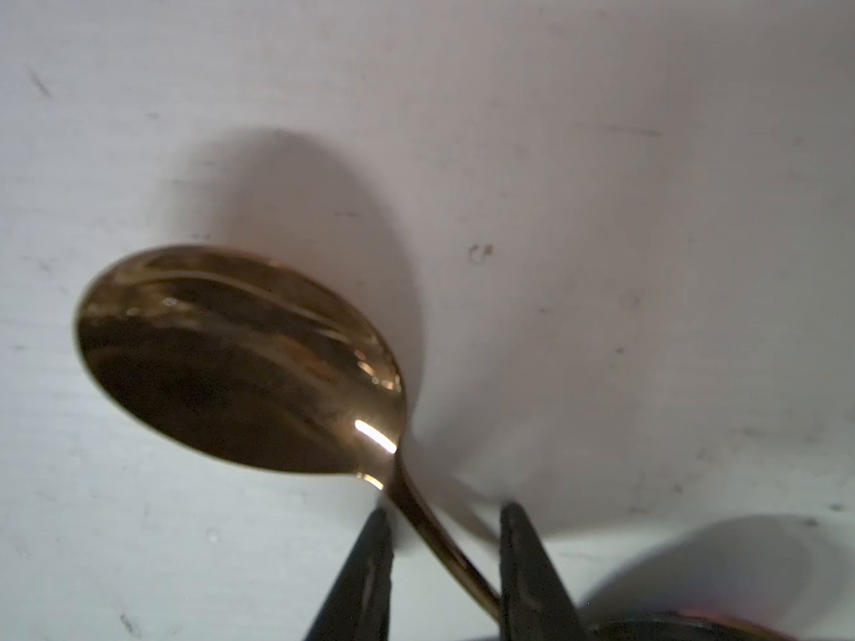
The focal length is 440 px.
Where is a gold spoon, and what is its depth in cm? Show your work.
Pixel: (239, 357)
Edges: (283, 470), (367, 320)
Apparent span = √((367 − 283)² + (470 − 320)²) = 172 px
True span ≈ 2.8 cm
Distance = focal length × true span / apparent span = 440 × 2.8 / 172 = 7.2 cm
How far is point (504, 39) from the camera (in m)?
0.06
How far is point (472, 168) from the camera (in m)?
0.07
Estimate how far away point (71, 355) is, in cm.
7.7
